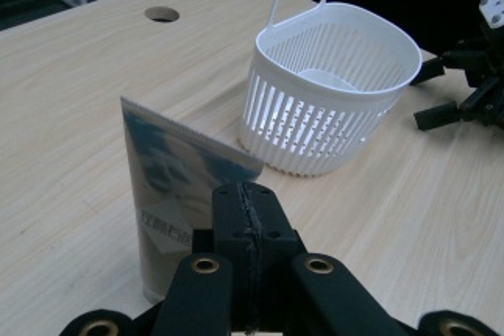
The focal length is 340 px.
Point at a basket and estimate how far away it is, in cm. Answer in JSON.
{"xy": [337, 60], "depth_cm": 36.5}
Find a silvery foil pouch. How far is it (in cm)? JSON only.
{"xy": [184, 164], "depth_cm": 12.7}
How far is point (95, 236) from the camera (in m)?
0.25
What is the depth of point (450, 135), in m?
0.39
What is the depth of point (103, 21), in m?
0.45
